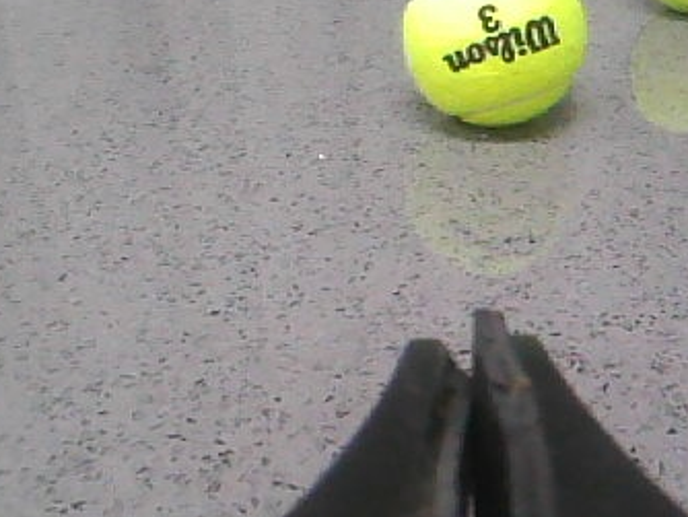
- pixel (x=596, y=491) or pixel (x=485, y=450) farther away: pixel (x=485, y=450)
- nearer the camera, pixel (x=604, y=359) or pixel (x=563, y=443): pixel (x=563, y=443)
- depth at pixel (x=359, y=190): 35 cm
- depth at pixel (x=540, y=165): 36 cm
- 3D distance between pixel (x=563, y=443) and pixel (x=604, y=359): 17 cm
